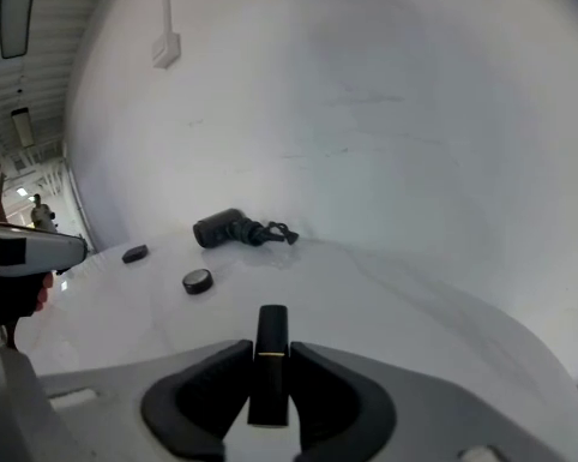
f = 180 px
How far into the scene is pixel (343,159), counting from the camera? In millimeters, please. Return JSON.
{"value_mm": 323}

Between pixel (343,159) and pixel (356,261), what's the distance? In millimeters, please. Return JSON.
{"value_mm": 186}

which is deeper pixel (300,155) or pixel (253,280)
Return JSON.
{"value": "pixel (300,155)"}

Compute the depth of pixel (158,273) in camera coordinates. In millimeters, please. Return JSON.
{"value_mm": 329}

closer to camera: pixel (356,261) or pixel (131,257)? Return JSON.
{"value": "pixel (356,261)"}

What depth does the camera see pixel (106,271) at? In millimeters, please. Return JSON.
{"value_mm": 354}

